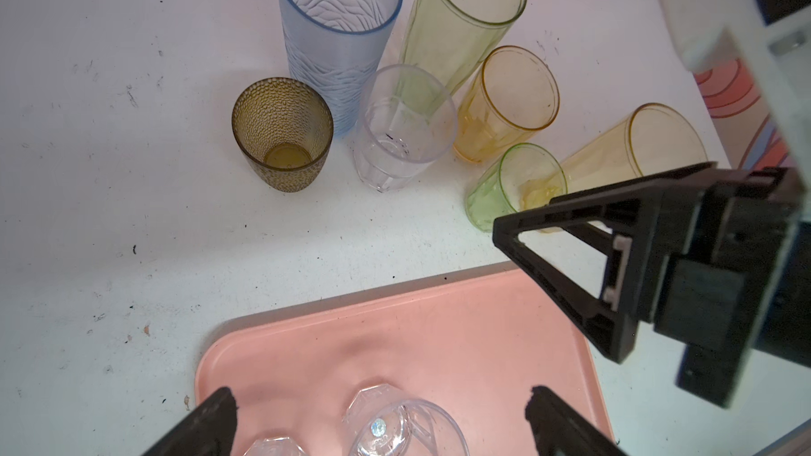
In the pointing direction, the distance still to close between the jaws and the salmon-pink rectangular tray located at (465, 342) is 6.6 inches.
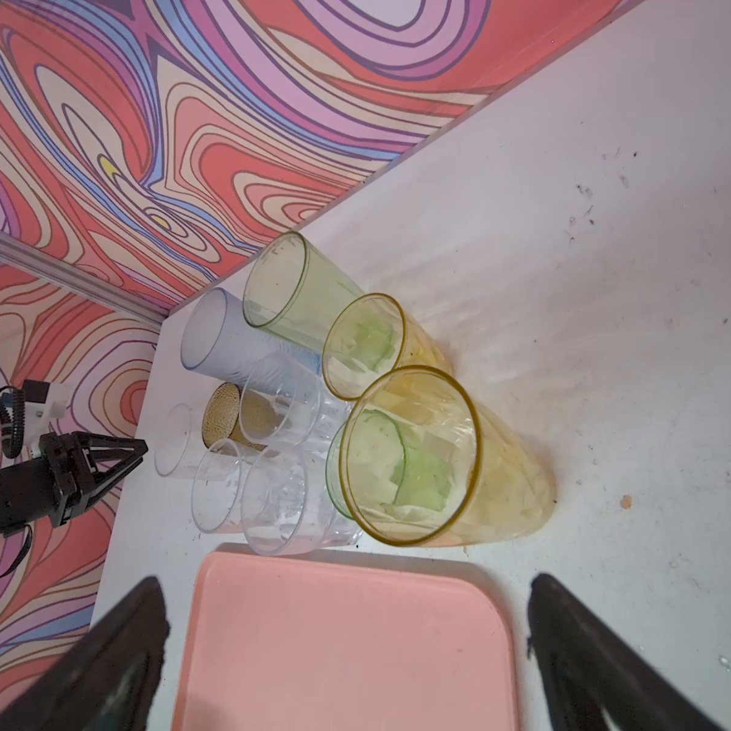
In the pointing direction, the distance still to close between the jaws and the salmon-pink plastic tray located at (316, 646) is 6.2 inches.
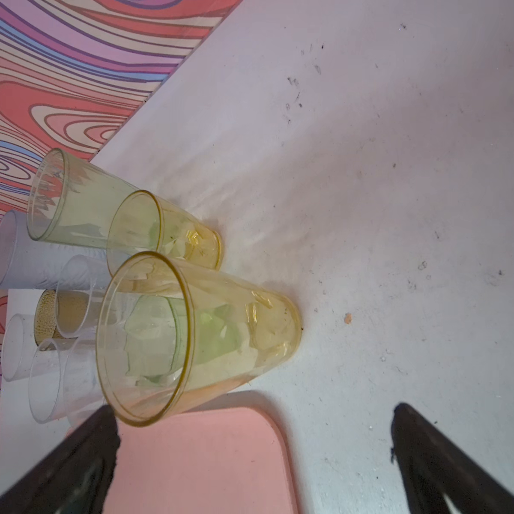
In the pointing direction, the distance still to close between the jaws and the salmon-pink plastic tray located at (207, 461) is 4.1 inches.
